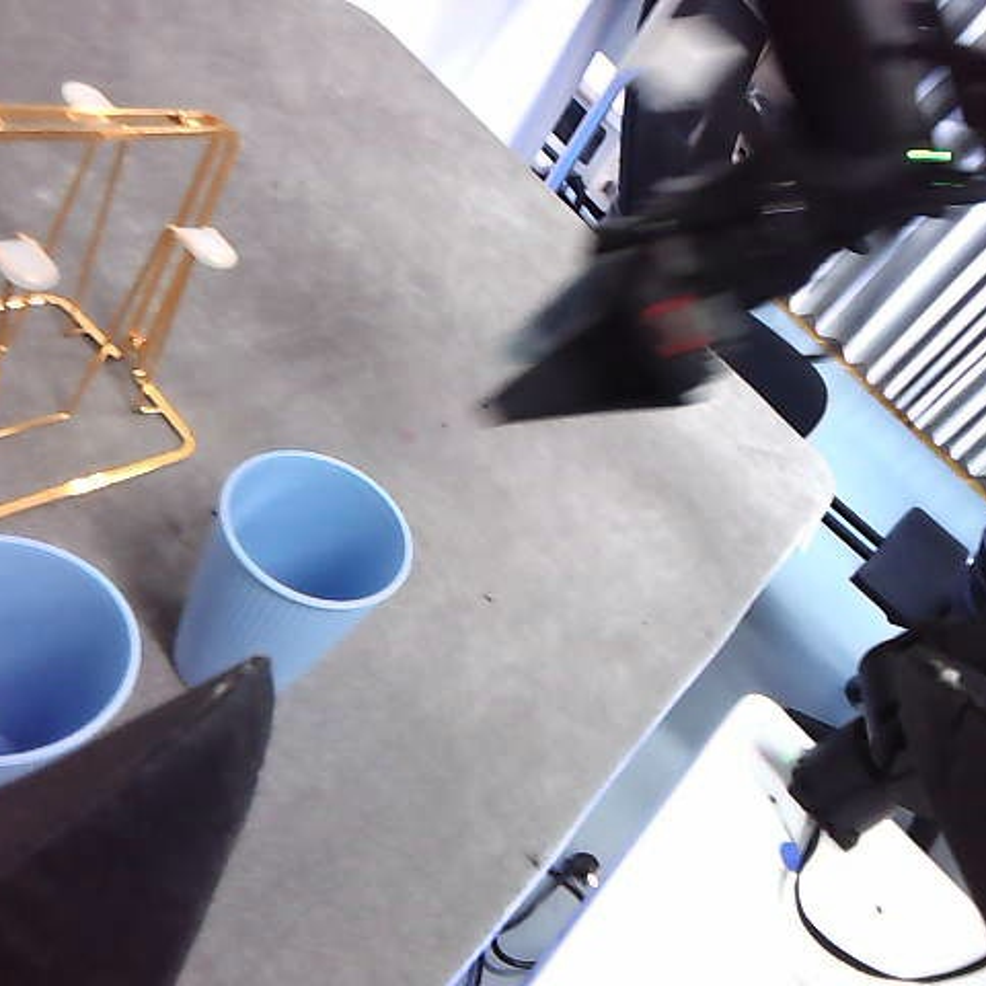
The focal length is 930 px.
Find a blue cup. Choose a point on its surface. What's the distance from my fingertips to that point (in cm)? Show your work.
Where the fingertips would meet: at (587, 682), depth ≈ 13.3 cm
Blue cup: at (311, 545), depth ≈ 44.2 cm
Ahead = object depth - fingertip depth = 44.2 - 13.3 = 30.9 cm
Right of the fingertips ≈ -13.1 cm
Down from the fingertips ≈ -0.3 cm
Total distance = sqrt(ahead^2 + right^2 + down^2) = sqrt(30.9^2 + (-13.1)^2 + (-0.3)^2) = 33.6 cm
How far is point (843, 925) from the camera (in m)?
0.560
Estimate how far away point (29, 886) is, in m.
0.082
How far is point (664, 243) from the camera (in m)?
0.300
